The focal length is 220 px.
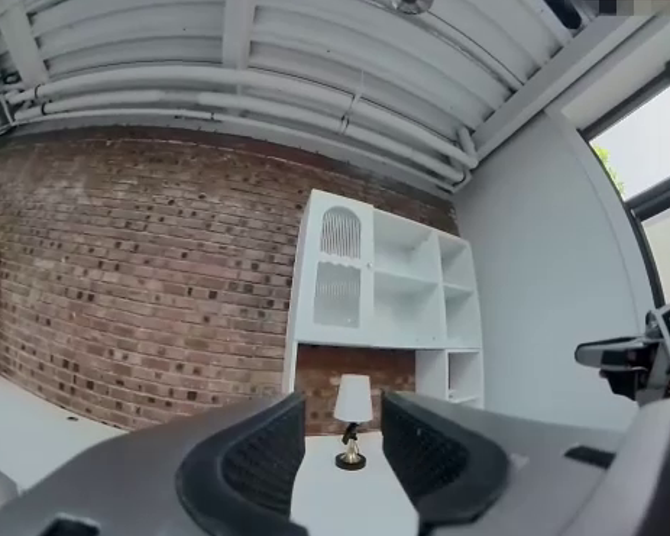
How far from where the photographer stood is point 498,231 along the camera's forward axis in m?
1.40

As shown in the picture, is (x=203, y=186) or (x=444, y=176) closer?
(x=203, y=186)

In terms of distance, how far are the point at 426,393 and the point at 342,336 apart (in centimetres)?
61.8

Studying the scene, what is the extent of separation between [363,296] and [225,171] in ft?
3.81

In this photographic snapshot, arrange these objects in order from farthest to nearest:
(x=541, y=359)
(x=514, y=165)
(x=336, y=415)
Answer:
(x=514, y=165), (x=541, y=359), (x=336, y=415)

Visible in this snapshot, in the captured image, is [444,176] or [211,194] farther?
[444,176]

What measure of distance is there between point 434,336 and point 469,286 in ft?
1.43

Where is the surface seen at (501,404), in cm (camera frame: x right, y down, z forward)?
(107.8, 87.2, 104.0)

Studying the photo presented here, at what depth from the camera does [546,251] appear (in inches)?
40.65

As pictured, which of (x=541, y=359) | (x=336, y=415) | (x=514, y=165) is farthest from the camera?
(x=514, y=165)

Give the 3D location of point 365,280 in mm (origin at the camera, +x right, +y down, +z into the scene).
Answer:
(126, 50, 896)

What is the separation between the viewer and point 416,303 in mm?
1194

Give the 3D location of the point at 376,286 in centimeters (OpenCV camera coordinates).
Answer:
(22.3, 9.6, 114.6)

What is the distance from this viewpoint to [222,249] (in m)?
1.09

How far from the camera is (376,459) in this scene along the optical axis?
0.74m

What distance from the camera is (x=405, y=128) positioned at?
1.25m

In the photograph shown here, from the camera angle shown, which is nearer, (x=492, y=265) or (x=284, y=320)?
(x=284, y=320)

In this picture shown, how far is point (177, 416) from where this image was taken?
74.6 cm

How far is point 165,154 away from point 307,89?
100.1cm

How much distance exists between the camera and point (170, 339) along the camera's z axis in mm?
861

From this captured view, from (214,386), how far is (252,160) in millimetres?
1359

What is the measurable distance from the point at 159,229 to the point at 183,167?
0.46 meters

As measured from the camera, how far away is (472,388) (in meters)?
0.97
